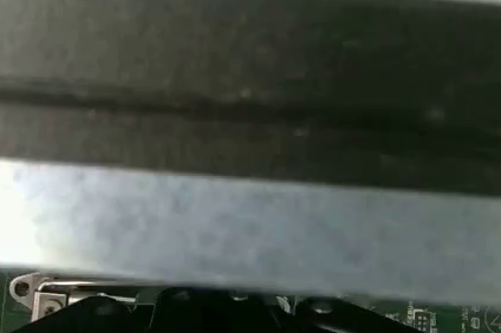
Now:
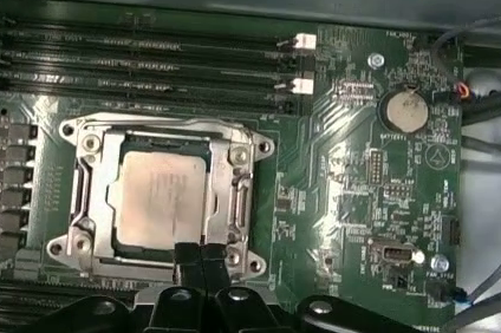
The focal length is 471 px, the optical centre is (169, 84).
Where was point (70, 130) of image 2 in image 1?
[24, 287]
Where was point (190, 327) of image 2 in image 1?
on the gripper
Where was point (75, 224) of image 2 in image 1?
out of view
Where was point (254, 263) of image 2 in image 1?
out of view
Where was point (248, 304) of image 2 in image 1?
on the gripper
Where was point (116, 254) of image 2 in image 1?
out of view
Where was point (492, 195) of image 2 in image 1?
out of view
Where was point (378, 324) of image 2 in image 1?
on the gripper
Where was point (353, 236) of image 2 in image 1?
out of view
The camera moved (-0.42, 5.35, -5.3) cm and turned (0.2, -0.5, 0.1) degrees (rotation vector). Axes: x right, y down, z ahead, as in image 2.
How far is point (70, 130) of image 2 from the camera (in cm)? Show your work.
In image 1: (24, 287)
Lens distortion: small
Corrected for the turn = (24, 287) rotated by (-0.2, 0.5, -0.1) degrees = (29, 289)
Parallax in y = 289 - 130 = 159 px
Pixels from centre = 289 - 84 = 205 px
Depth = (focal length * move down - pixels from centre * move ahead) / parallax = (471 * 5.35 - 205 * (-5.3)) / 159 = (2519.85 - (-1086.5)) / 159 = 3606.35 / 159 = 22.7 cm
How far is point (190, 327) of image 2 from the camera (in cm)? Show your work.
In image 1: it moves with the camera, so can't triangulate
Depth: about 9.7 cm
